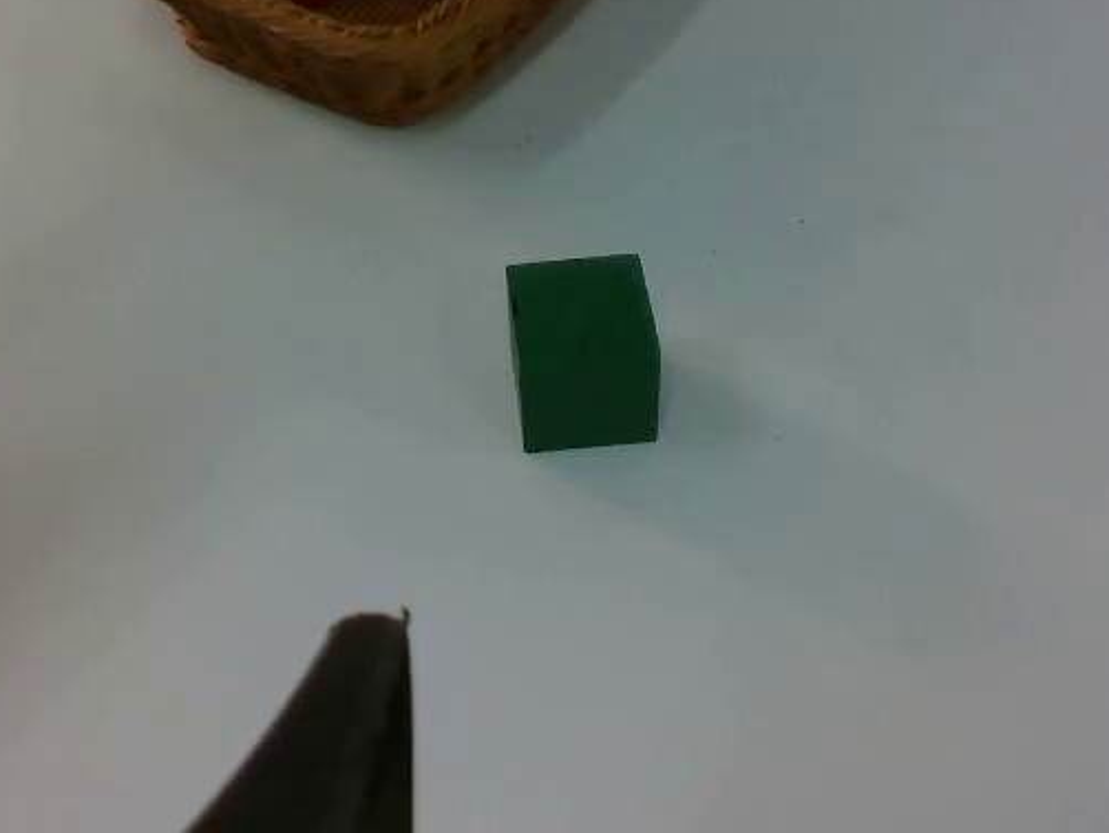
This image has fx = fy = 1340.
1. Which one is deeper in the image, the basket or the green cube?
The basket.
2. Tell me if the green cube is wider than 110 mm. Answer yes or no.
No.
